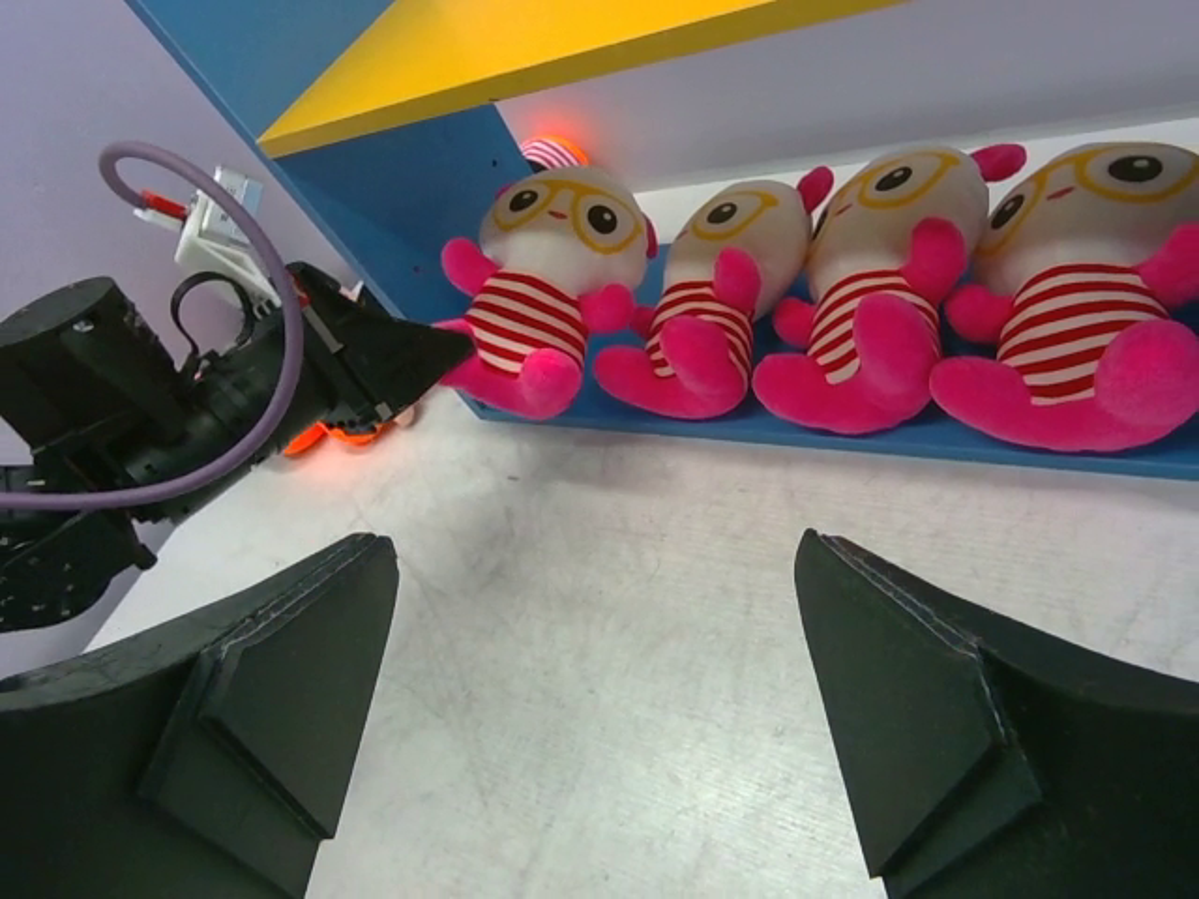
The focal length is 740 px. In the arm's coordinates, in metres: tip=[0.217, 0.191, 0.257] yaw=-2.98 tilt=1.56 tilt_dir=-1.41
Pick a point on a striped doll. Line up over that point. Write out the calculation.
Striped doll: at (1089, 251)
Where the gripper would land: (844, 825)
Error right in the image ≈ 0.186 m
Error up in the image ≈ 0.227 m
Image right, in the arm's axes = (cos(yaw), sin(yaw)) = (cos(-2.98), sin(-2.98)) = (-0.987, -0.161)
Image up, in the arm's axes = (-sin(yaw), cos(yaw)) = (0.161, -0.987)
Move = error right × image right + error up × image up = 0.186 × (-0.987, -0.161) + 0.227 × (0.161, -0.987) = (-0.147, -0.254) m
Target = tip + move = (0.217, 0.191) + (-0.147, -0.254) = (0.070, -0.063) m
Distance to move = √((-0.147)² + (-0.254)²) = 0.293 m
Lined up to begin with (within 0.02 m)? 0.293 ≥ 0.02, so no
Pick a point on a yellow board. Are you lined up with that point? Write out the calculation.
Yellow board: at (435, 57)
Where the gripper would land: (844, 825)
Error right in the image ≈ -0.090 m
Error up in the image ≈ 0.327 m
Image right, in the arm's axes = (cos(yaw), sin(yaw)) = (cos(-2.98), sin(-2.98)) = (-0.987, -0.161)
Image up, in the arm's axes = (-sin(yaw), cos(yaw)) = (0.161, -0.987)
Move = error right × image right + error up × image up = -0.090 × (-0.987, -0.161) + 0.327 × (0.161, -0.987) = (0.141, -0.308) m
Target = tip + move = (0.217, 0.191) + (0.141, -0.308) = (0.358, -0.117) m
Distance to move = √(0.141² + (-0.308)²) = 0.339 m
Lined up (within 0.02 m)? 0.339 ≥ 0.02, so no
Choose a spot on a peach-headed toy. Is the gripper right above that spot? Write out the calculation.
Peach-headed toy: at (555, 266)
Where the gripper would land: (844, 825)
Error right in the image ≈ -0.094 m
Error up in the image ≈ 0.322 m
Image right, in the arm's axes = (cos(yaw), sin(yaw)) = (cos(-2.98), sin(-2.98)) = (-0.987, -0.161)
Image up, in the arm's axes = (-sin(yaw), cos(yaw)) = (0.161, -0.987)
Move = error right × image right + error up × image up = -0.094 × (-0.987, -0.161) + 0.322 × (0.161, -0.987) = (0.145, -0.303) m
Target = tip + move = (0.217, 0.191) + (0.145, -0.303) = (0.362, -0.112) m
Distance to move = √(0.145² + (-0.303)²) = 0.336 m
Lined up (within 0.02 m)? 0.336 ≥ 0.02, so no
